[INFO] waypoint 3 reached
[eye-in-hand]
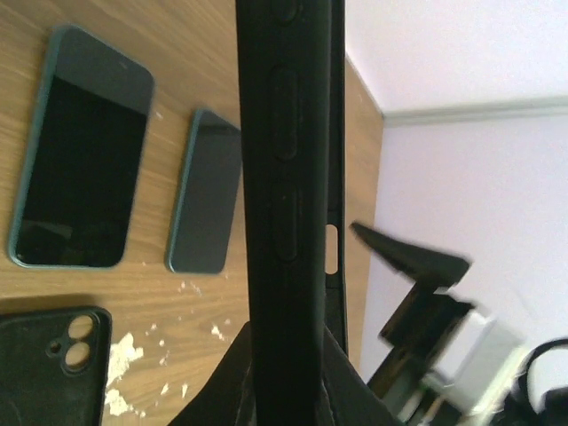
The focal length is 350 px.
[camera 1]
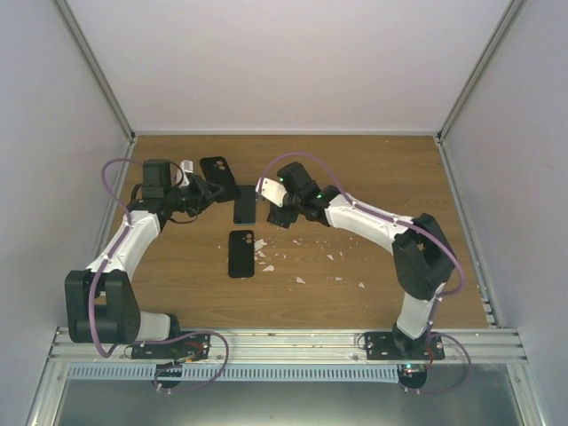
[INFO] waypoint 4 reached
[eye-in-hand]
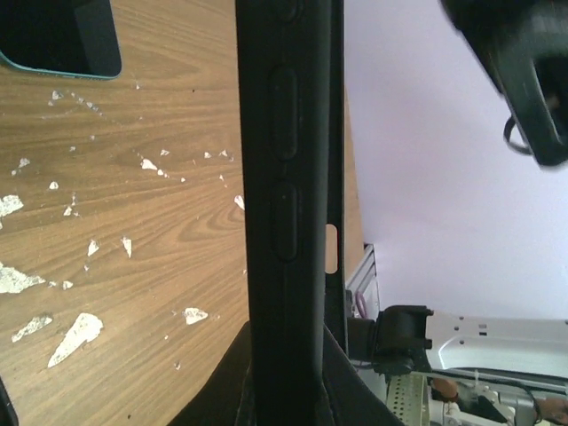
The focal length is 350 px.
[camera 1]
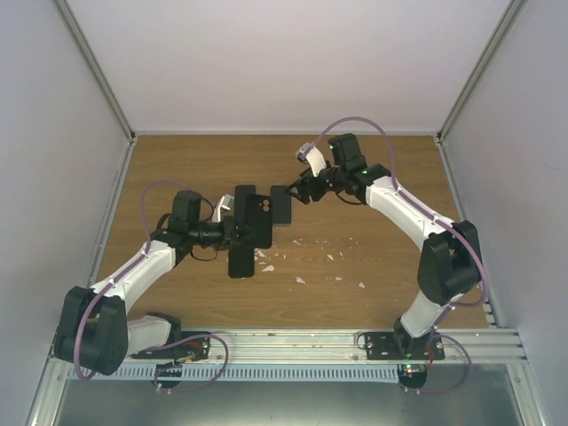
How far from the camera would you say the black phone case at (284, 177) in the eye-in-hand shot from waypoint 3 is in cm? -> 5.3 cm
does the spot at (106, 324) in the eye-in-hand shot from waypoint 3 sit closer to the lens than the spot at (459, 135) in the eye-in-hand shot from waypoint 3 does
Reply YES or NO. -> YES
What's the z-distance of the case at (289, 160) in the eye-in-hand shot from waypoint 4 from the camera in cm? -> 5.1 cm
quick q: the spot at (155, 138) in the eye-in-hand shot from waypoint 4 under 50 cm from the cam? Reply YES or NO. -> YES
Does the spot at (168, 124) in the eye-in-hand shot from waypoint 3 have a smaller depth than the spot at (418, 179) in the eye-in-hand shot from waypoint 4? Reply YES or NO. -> YES
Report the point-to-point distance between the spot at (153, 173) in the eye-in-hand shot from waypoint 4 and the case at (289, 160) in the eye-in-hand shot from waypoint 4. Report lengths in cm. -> 22.1 cm
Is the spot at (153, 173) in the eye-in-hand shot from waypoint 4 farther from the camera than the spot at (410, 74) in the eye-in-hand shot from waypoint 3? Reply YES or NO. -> NO
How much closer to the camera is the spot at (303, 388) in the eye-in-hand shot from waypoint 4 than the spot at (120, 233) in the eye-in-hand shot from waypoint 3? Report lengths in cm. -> 18.3 cm
